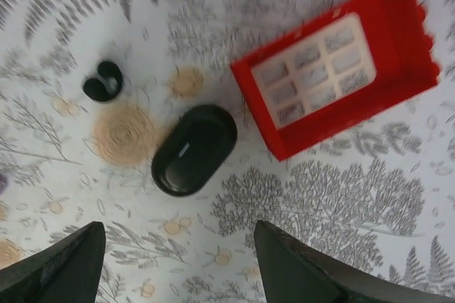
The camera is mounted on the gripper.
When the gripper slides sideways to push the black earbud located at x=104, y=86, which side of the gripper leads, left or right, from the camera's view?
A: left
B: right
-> A: left
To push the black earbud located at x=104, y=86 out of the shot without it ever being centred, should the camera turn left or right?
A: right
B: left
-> A: right
